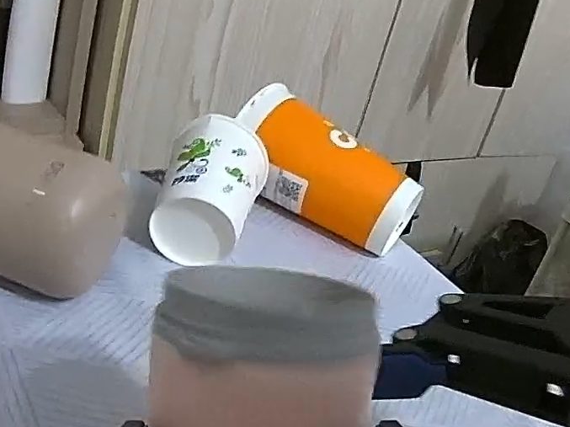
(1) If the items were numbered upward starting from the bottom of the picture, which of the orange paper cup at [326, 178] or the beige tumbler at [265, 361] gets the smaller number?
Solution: the beige tumbler
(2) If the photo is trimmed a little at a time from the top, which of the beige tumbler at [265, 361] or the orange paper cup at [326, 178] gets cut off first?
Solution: the orange paper cup
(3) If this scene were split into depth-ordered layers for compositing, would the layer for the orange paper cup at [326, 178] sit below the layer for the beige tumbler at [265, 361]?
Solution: yes
